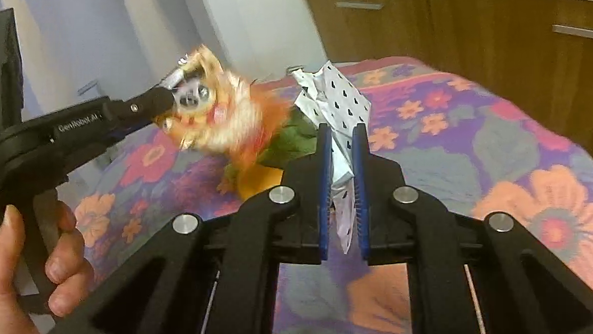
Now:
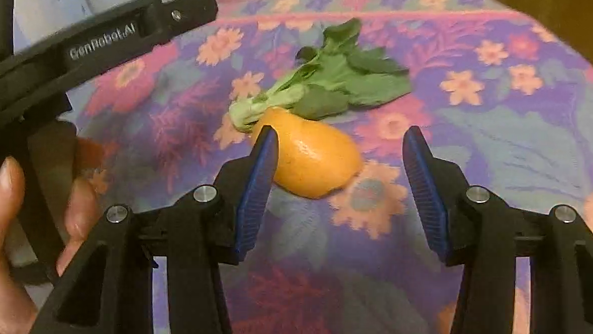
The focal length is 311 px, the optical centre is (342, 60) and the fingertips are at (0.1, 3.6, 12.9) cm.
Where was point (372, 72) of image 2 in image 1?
[315, 136]
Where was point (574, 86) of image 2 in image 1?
[476, 121]
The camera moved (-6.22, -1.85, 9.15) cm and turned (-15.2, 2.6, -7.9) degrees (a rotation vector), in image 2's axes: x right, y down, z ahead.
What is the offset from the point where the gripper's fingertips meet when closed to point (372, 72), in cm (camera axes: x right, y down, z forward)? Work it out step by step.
Match in image 1: (315, 136)
Lens distortion: small
Without the rotation = (315, 136) rotated by (15.2, -2.6, 7.9) degrees = (297, 47)
Parallax in x = 297 - 372 = -75 px
Pixels from centre = 297 - 342 = -45 px
Depth = (focal length × move right - pixels from centre × move ahead) / parallax = (311 × (-6.22) - (-45) × 9.15) / (-75) = (-1934.42 - (-411.75)) / (-75) = -1522.67 / (-75) = 20.3 cm
Right of the camera = (x - centre x) × depth / focal length = (372 - 342) × 20.3 / 311 = 2.0 cm
Down from the camera = (y - centre y) × depth / focal length = (72 - 60) × 20.3 / 311 = 0.8 cm
From the fingertips = (right, down, depth) - fingertips = (2.0, 0.8, 20.3) - (0.1, 3.6, 12.9) = (1.9, -2.8, 7.4) cm
Between the fingers? no
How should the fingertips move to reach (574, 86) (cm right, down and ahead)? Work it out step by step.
Match in image 1: (476, 121)
Lens distortion: too large to triangulate
Depth by eye ≈ 17.9 cm
Right of the camera ≈ 16.8 cm
Down from the camera ≈ 1.9 cm
From the fingertips = (right, down, depth) - fingertips = (16.8, 1.9, 17.9) - (0.1, 3.6, 12.9) = (16.7, -1.7, 5.0) cm
Between the fingers? no
